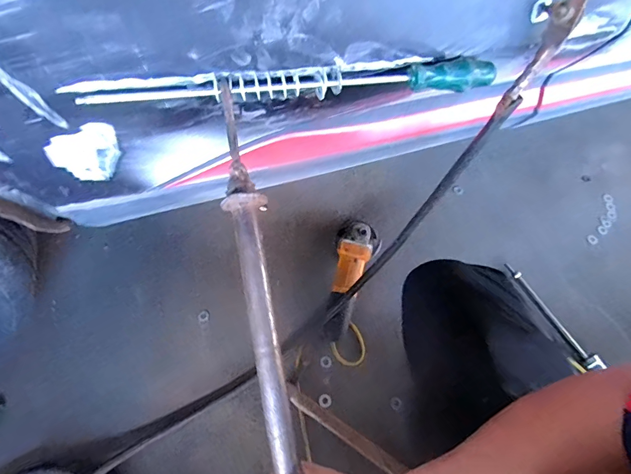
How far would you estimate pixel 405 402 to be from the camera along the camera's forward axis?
78.2 centimetres

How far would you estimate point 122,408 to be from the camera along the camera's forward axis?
2.529ft

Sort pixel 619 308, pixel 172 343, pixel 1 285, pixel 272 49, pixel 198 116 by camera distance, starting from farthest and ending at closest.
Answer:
pixel 619 308
pixel 172 343
pixel 1 285
pixel 198 116
pixel 272 49

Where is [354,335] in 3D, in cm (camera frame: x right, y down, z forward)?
(8.3, 20.9, 82.6)

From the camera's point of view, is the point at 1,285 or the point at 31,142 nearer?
the point at 31,142

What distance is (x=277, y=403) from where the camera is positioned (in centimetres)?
29.7

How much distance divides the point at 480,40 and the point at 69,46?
14.44 inches

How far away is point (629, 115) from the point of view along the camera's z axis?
107.5cm

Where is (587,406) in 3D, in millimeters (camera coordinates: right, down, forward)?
(215, 134, 307)

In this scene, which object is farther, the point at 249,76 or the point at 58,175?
the point at 58,175

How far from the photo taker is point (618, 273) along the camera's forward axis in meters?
0.96

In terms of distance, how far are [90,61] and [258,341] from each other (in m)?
0.26

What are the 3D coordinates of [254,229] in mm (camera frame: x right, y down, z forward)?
(-50, -6, 318)

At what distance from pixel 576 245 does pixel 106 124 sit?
105.0 cm

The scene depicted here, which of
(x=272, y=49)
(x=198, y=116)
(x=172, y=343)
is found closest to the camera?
(x=272, y=49)

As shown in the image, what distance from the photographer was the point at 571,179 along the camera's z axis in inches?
39.97

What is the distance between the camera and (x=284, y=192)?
3.285ft

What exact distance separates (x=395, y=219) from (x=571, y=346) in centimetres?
45.4

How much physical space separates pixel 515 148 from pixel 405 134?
0.58 meters

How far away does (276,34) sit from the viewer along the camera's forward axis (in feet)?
1.08

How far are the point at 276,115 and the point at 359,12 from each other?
0.14 meters

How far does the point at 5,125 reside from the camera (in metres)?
0.34

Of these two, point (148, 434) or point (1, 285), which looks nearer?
point (1, 285)
